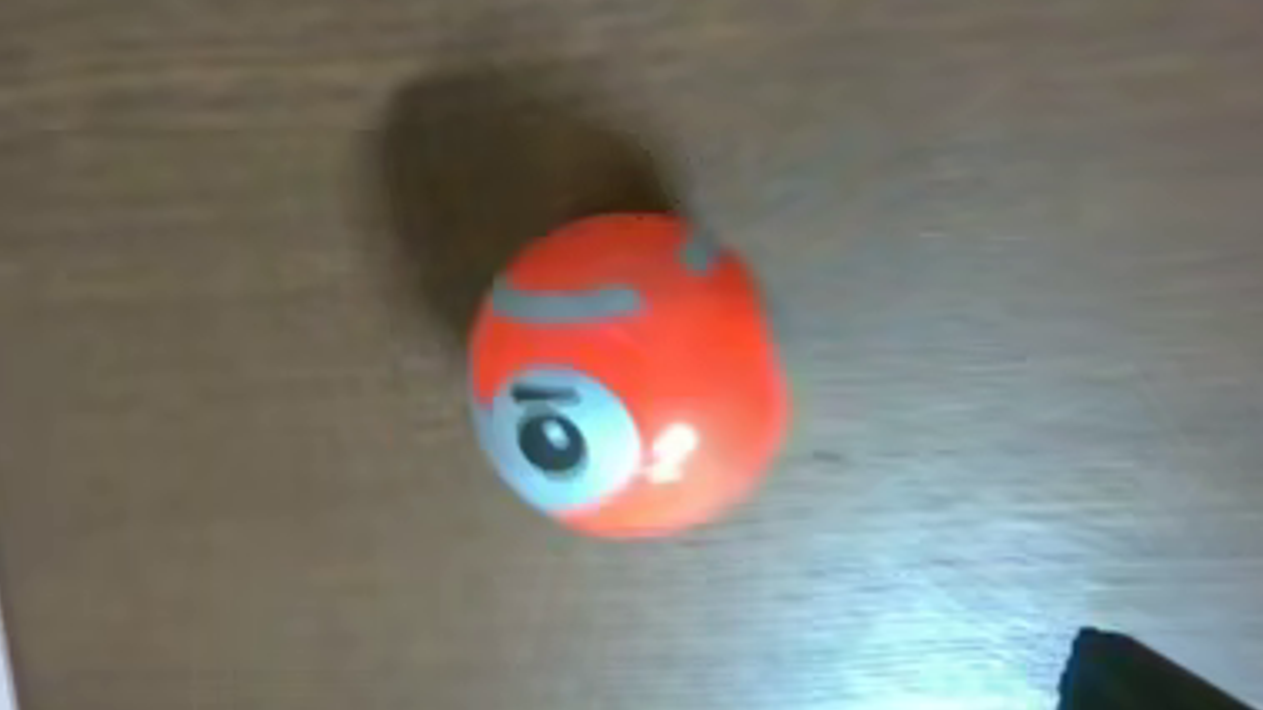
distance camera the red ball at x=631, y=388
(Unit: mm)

184 millimeters

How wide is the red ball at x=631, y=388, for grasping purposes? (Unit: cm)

5.5 centimeters

